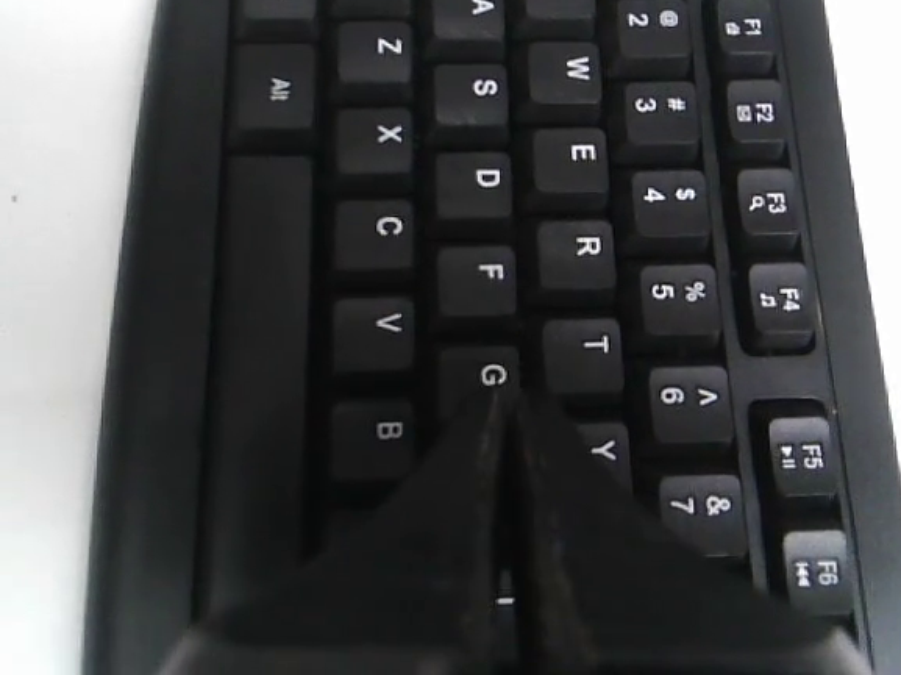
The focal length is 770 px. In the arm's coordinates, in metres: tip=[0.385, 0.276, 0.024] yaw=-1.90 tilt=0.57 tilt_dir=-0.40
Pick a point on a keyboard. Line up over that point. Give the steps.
Keyboard: pixel (453, 160)
Going straight down, the gripper lands at: (501, 478)
Error right in the image ~ -0.011 m
Error up in the image ~ 0.060 m
Image right, in the arm's axes = (cos(yaw), sin(yaw)) = (cos(-1.90), sin(-1.90)) = (-0.323, -0.946)
Image up, in the arm's axes = (-sin(yaw), cos(yaw)) = (0.946, -0.323)
Move = error right * image right + error up * image up = -0.011 * (-0.323, -0.946) + 0.060 * (0.946, -0.323) = (0.060, -0.009) m
Goal = tip + move = (0.385, 0.276) + (0.060, -0.009) = (0.445, 0.267) m
Distance to move = sqrt(0.060**2 + (-0.009)**2) = 0.061 m
Lined up to begin with (within 0.02 m)? 0.061 >= 0.02, so no
